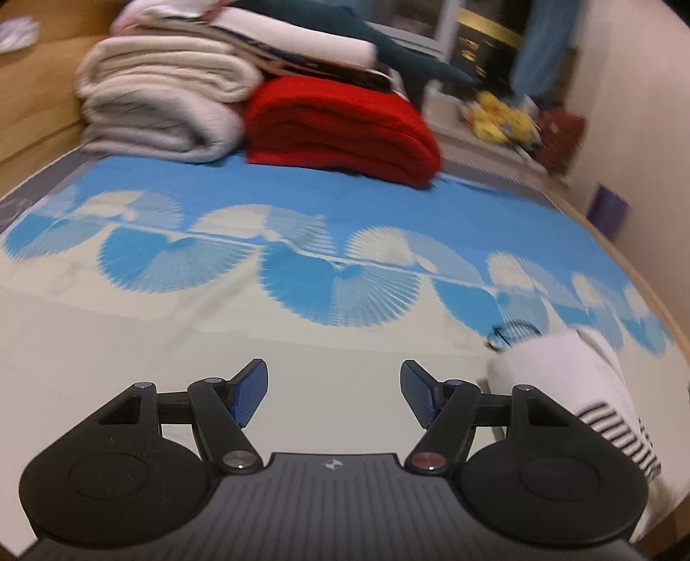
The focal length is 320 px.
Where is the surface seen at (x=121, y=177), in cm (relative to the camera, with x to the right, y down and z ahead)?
(-55.9, -29.0, 65.3)

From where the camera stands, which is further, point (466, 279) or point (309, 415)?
point (466, 279)

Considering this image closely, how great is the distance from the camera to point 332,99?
71.4 cm

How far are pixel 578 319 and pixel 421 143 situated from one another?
24.31 inches

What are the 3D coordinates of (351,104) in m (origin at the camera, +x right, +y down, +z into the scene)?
(0.036, -0.473, 0.722)

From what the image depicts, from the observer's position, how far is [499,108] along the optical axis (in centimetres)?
130.3

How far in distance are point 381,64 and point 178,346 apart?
0.980 m

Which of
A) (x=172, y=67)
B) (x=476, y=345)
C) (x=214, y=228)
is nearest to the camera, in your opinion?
(x=476, y=345)

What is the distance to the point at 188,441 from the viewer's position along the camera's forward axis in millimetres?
259

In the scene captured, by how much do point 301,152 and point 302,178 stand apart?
0.090 metres

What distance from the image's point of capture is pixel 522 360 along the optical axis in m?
0.337

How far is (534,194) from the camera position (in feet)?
4.185

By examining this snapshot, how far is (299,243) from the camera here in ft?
1.871

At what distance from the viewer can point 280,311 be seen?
0.436 meters

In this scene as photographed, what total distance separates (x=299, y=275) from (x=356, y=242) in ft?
0.542

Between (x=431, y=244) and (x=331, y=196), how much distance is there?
0.879 ft

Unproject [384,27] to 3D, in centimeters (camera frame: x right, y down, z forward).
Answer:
(31.2, -173.1, 157.9)

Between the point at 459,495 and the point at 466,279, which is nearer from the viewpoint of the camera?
the point at 459,495

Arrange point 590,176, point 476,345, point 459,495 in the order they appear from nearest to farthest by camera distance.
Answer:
point 459,495 < point 476,345 < point 590,176

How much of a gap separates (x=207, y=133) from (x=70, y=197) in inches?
15.49

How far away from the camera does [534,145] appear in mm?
1353

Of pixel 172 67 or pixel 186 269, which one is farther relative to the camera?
pixel 172 67

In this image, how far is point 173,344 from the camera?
0.355 metres
